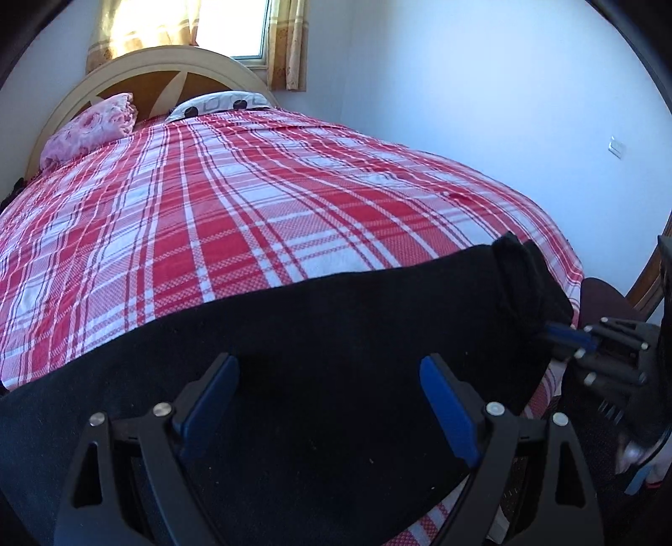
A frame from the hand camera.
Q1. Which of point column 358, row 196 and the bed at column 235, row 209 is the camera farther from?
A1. point column 358, row 196

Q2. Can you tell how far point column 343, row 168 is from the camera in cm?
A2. approx. 41.6 centimeters

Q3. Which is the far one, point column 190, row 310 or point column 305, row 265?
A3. point column 305, row 265

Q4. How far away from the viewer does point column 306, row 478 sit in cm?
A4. approx. 9.0 centimeters

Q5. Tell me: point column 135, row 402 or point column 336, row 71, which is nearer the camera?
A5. point column 135, row 402

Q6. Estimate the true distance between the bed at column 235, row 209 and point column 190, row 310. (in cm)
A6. approx. 14.8 centimeters

